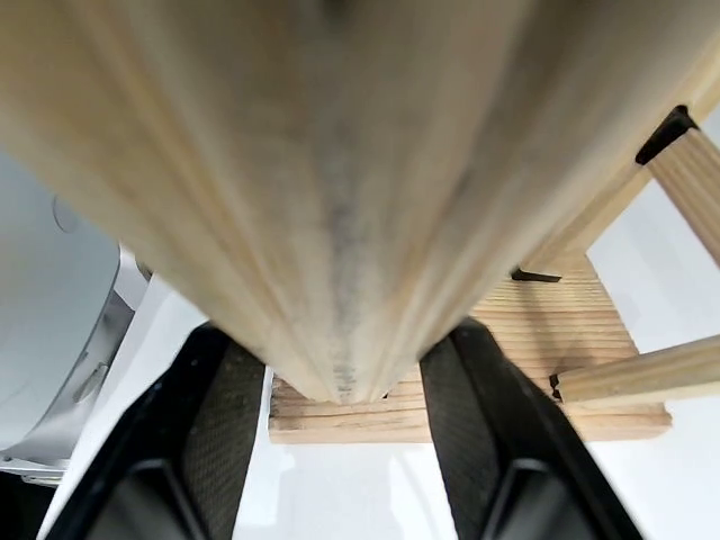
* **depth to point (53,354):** 0.176 m
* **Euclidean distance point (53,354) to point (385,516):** 0.193 m
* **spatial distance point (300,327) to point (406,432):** 0.145 m
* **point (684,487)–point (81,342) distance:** 0.356 m
